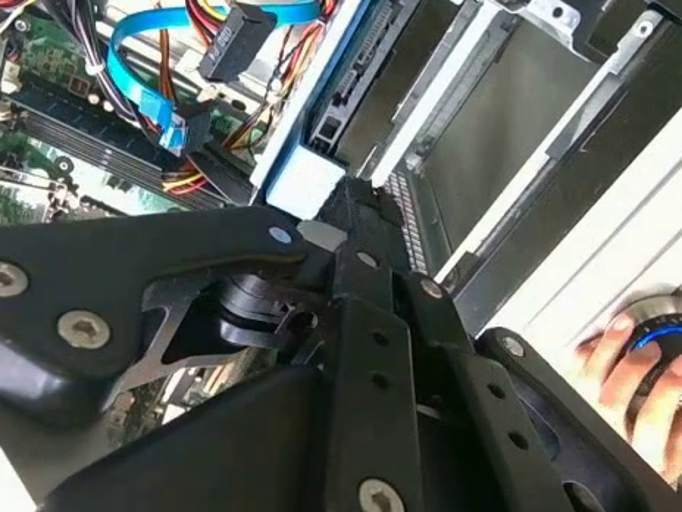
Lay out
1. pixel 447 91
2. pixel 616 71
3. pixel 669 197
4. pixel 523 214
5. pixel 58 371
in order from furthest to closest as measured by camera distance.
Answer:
1. pixel 669 197
2. pixel 447 91
3. pixel 523 214
4. pixel 616 71
5. pixel 58 371

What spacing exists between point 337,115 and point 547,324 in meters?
0.315

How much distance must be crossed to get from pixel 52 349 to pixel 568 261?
1.344 ft

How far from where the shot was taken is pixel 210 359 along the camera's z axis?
10.5 centimetres

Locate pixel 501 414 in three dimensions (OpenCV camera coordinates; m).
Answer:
(0.024, 0.024, 0.088)

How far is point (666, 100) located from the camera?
0.590 ft

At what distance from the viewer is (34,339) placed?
0.213ft

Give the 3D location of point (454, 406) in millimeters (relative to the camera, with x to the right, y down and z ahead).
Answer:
(18, 24, 94)

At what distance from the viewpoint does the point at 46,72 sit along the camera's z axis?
0.329 metres

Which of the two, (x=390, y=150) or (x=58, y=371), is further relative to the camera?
(x=390, y=150)

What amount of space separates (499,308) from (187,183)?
0.166 m

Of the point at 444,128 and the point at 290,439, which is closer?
the point at 290,439

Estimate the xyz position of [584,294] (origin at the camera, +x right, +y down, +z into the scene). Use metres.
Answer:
(0.182, 0.029, 0.441)

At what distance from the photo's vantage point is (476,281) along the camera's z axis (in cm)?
21.7

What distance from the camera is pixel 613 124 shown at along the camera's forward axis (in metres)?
0.184

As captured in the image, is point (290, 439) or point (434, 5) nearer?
point (290, 439)

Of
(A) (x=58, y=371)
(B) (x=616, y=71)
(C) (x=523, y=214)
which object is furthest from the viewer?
(C) (x=523, y=214)

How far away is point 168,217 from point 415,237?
0.207 meters

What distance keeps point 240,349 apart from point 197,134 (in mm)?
91

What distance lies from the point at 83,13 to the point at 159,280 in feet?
0.704

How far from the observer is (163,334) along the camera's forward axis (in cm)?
9.5

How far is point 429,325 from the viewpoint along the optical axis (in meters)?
0.113

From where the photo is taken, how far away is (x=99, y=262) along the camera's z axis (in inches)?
3.18
